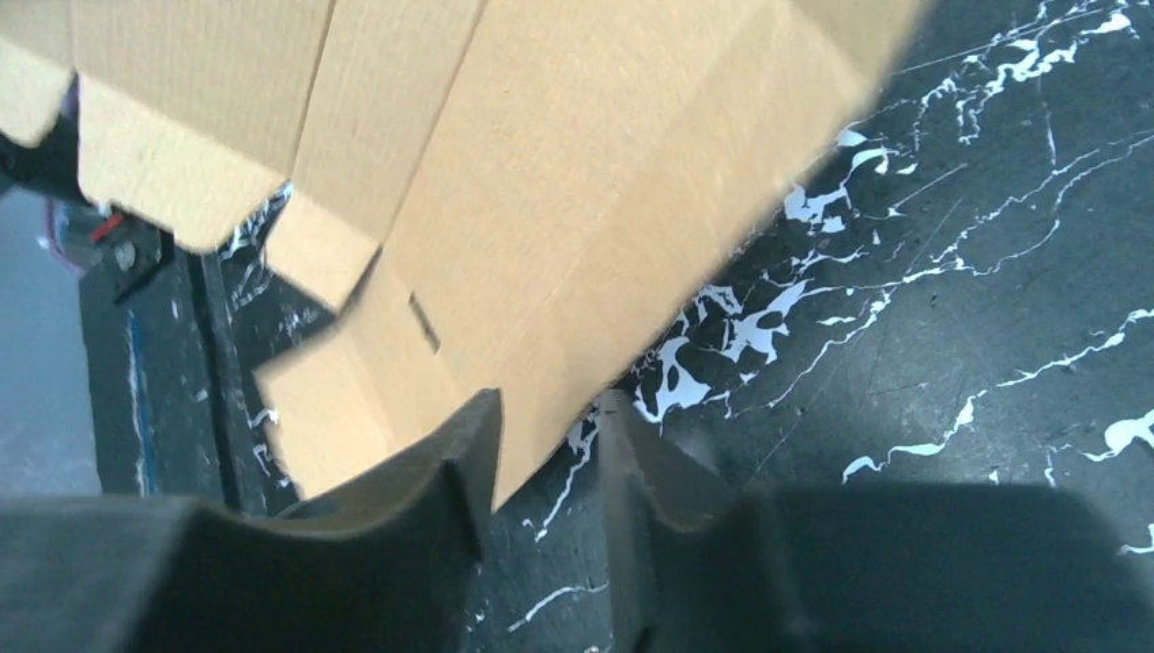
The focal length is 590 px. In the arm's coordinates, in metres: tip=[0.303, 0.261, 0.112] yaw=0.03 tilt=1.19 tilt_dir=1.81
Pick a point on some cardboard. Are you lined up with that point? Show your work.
Cardboard: pixel (550, 146)
Spot straight below the gripper: (663, 433)
Offset right in the picture ≈ -0.014 m
Offset up in the picture ≈ 0.092 m
Picture right, in the arm's axes = (cos(yaw), sin(yaw)) = (cos(0.03), sin(0.03)) = (1.000, 0.030)
Picture up, in the arm's axes = (-sin(yaw), cos(yaw)) = (-0.030, 1.000)
Move = offset right × picture right + offset up × picture up = -0.014 × (1.000, 0.030) + 0.092 × (-0.030, 1.000) = (-0.017, 0.092) m
Goal = tip + move = (0.303, 0.261) + (-0.017, 0.092) = (0.286, 0.353) m
Length of the move = √((-0.017)² + 0.092²) = 0.094 m
Lined up (within 0.02 m)? 0.094 ≥ 0.02, so no
